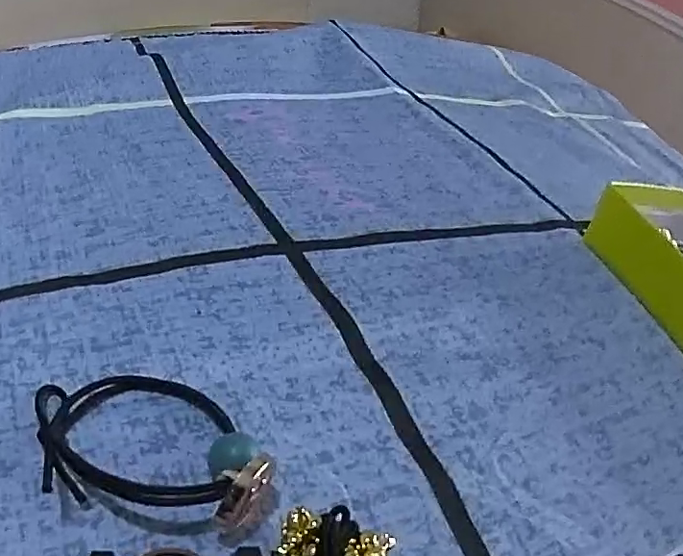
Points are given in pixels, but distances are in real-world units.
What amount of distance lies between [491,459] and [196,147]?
0.641ft

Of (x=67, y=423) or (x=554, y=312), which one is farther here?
(x=554, y=312)

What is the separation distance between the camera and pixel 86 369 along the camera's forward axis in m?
0.15

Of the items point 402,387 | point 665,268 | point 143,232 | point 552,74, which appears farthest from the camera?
point 552,74

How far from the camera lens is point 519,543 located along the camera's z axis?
13.7cm

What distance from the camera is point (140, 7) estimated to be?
1.19 metres

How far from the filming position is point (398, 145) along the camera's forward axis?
318 mm

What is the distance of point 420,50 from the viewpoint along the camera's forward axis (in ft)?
1.58

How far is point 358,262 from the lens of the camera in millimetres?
219

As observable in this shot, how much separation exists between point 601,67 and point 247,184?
1005mm

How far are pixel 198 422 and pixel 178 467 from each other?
1.5cm

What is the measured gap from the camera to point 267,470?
0.12m

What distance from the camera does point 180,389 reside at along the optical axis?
0.499 ft

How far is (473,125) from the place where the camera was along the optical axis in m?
0.38

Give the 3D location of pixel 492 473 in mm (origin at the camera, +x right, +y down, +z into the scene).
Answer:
(43, 50, 153)

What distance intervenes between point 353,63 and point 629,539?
1.160 ft

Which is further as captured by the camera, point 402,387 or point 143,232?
point 143,232

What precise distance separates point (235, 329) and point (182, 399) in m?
0.03

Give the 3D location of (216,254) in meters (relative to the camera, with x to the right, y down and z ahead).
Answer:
(-0.044, -0.009, 0.206)

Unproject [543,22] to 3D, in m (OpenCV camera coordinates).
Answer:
(0.450, -0.543, 1.116)

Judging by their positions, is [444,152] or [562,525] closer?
[562,525]

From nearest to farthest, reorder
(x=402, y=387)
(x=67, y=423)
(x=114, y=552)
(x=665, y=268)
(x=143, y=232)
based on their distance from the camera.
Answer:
(x=114, y=552) → (x=67, y=423) → (x=402, y=387) → (x=143, y=232) → (x=665, y=268)

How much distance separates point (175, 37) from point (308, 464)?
382mm
